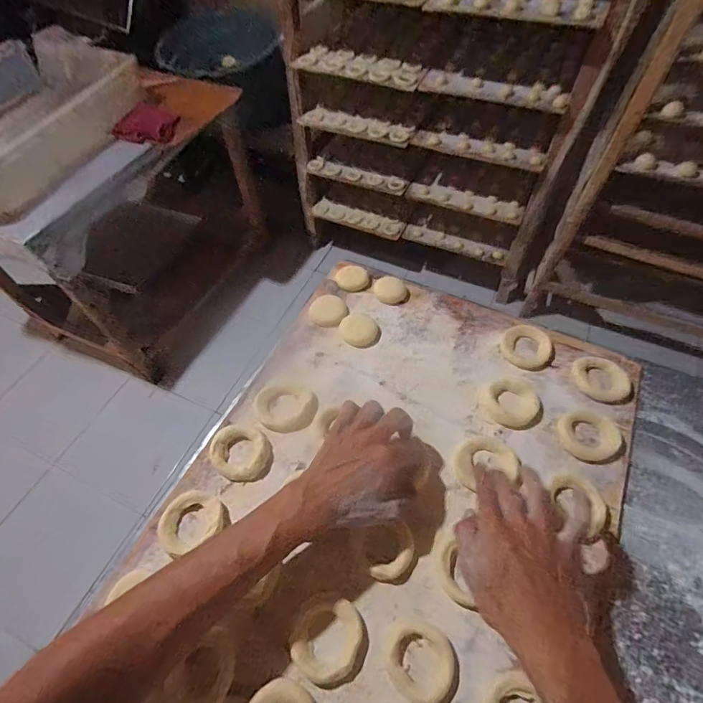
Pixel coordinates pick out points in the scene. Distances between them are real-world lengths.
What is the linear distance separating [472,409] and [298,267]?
171.7cm

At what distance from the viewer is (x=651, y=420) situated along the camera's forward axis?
473 millimetres

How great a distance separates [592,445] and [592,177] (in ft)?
3.478

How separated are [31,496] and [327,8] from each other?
192.0 centimetres

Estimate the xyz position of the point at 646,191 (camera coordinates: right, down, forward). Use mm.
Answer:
(940, -511, 1281)

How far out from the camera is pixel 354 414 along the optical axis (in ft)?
1.334

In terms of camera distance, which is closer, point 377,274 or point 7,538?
point 377,274

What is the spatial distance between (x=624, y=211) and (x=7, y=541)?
2287 millimetres

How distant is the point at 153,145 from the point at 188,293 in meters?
0.616

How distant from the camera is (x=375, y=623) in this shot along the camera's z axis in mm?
366

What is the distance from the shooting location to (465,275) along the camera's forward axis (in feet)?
6.095

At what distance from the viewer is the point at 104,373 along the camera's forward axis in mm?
1539

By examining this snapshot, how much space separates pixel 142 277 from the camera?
1.455m

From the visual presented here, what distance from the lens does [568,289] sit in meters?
1.603

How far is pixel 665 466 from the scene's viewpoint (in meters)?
0.445

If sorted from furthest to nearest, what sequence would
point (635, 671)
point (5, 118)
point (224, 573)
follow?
1. point (5, 118)
2. point (635, 671)
3. point (224, 573)

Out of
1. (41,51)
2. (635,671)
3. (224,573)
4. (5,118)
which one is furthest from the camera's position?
(41,51)

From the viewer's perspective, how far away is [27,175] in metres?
1.036

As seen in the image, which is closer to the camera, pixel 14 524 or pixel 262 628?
pixel 262 628

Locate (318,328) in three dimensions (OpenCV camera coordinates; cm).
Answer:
(-4.4, -3.2, 54.4)

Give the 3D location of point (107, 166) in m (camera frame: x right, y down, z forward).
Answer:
(-0.668, -0.506, 1.101)

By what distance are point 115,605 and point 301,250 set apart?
1952 mm

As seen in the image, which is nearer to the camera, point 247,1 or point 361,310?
point 361,310
